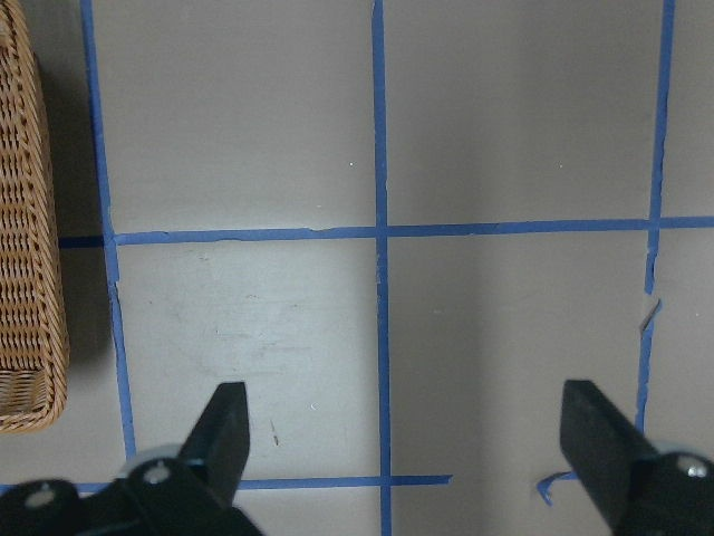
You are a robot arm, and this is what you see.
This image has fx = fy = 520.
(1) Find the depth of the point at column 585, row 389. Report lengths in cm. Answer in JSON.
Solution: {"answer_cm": 13}
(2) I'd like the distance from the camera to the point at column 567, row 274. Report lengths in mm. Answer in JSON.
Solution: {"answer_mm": 465}
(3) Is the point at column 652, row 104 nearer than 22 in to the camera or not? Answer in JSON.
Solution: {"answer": true}
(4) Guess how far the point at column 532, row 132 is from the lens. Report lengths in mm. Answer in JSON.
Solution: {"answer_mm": 445}
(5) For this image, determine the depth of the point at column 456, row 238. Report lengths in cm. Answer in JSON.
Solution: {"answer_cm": 46}
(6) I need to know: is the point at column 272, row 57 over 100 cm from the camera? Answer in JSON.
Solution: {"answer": false}
